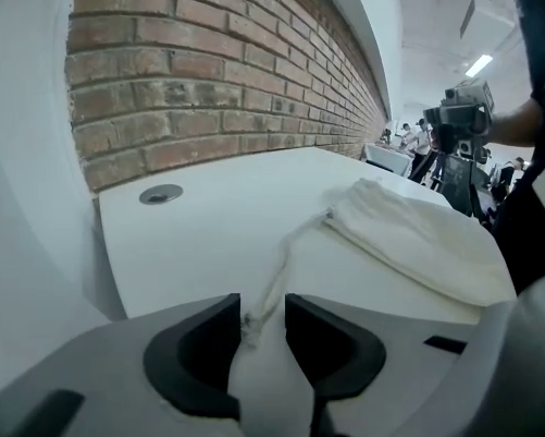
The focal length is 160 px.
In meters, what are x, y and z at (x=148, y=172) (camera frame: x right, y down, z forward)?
(-0.228, -0.084, 0.250)

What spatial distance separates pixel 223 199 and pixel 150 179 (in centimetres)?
15.7

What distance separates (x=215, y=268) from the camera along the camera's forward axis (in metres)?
0.131

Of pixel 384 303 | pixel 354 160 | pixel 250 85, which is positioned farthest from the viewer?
pixel 354 160

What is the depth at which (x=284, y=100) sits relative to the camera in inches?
17.84

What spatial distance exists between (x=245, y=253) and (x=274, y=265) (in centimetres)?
3.0

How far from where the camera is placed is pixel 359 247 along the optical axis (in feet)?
0.573

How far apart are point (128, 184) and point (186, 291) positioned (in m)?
0.242

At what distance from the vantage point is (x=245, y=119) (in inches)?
14.77

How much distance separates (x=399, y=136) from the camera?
9.529ft

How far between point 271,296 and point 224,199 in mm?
151

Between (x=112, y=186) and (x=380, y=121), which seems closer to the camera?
(x=112, y=186)

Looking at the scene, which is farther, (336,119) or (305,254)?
(336,119)

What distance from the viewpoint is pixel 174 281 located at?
114mm

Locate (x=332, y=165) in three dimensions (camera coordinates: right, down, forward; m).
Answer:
(0.184, -0.162, 0.476)

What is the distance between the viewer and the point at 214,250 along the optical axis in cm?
14.8

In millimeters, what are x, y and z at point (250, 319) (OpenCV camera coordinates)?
(-16, 77, 113)

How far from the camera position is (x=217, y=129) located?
327 millimetres

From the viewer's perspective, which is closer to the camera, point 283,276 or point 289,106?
point 283,276

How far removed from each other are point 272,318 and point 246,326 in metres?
0.021

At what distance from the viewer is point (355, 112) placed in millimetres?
1063

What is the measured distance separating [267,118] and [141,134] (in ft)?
1.103

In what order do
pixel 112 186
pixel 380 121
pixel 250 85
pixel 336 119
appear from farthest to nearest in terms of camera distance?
pixel 380 121, pixel 336 119, pixel 250 85, pixel 112 186
